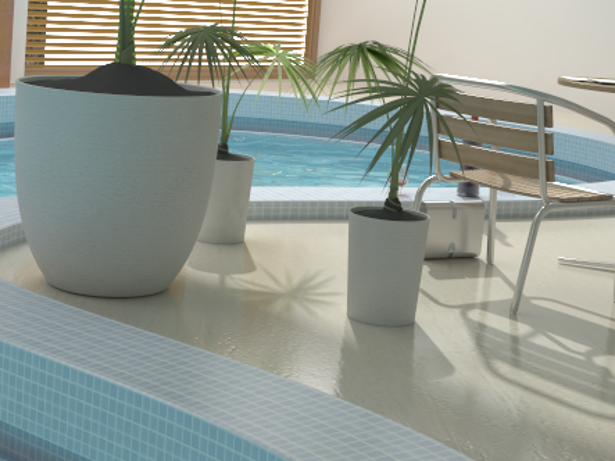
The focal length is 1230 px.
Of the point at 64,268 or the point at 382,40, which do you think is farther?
the point at 382,40

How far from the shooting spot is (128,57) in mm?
3829

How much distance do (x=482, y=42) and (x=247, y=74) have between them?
8.12ft

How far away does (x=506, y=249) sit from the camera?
5117 mm

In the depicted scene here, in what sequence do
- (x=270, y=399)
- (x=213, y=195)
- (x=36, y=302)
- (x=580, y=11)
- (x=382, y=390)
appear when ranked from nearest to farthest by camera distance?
(x=270, y=399), (x=382, y=390), (x=36, y=302), (x=213, y=195), (x=580, y=11)

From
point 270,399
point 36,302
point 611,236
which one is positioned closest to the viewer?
point 270,399

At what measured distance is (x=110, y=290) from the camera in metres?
3.78

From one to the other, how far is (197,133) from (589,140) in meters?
5.84

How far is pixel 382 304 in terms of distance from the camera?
3.76 meters

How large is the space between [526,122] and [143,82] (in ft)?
4.17

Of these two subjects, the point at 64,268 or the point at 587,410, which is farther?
the point at 64,268

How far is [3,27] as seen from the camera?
9.88 metres

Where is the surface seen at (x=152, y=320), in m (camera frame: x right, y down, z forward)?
(-0.46, 0.26, 3.61)

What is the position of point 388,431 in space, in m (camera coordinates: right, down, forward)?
(0.17, 0.42, 2.66)

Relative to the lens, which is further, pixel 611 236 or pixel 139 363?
pixel 611 236

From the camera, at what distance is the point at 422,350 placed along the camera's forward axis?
140 inches

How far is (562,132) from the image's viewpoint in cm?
930

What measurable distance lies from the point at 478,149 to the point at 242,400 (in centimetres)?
181

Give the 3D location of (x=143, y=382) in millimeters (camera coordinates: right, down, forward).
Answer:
(-372, 342, 2810)

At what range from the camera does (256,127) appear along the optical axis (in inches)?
420

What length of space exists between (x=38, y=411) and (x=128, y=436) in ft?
1.01

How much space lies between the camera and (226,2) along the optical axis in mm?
12973

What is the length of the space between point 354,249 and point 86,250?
81 cm
